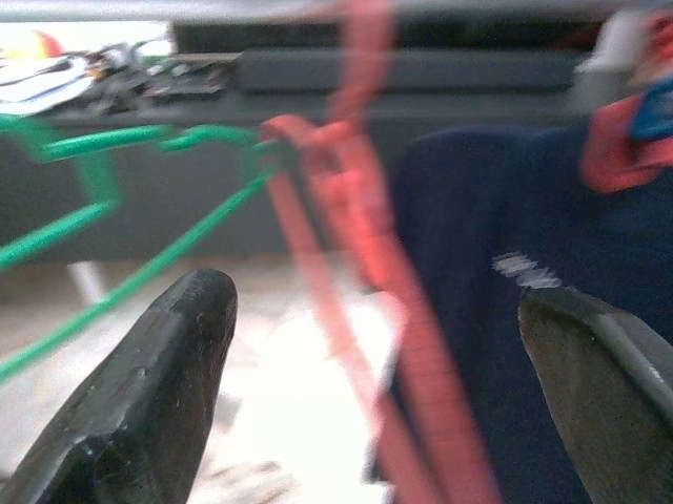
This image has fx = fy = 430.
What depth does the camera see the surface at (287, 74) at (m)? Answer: Approx. 0.893 metres
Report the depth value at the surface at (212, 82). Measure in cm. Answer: Approx. 90.9 centimetres
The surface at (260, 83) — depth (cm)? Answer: Approx. 90.3 centimetres
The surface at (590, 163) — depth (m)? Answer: Approx. 0.229 metres
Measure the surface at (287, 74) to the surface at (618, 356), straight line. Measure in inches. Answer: Approx. 36.3 inches
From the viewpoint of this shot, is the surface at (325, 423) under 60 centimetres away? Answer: No
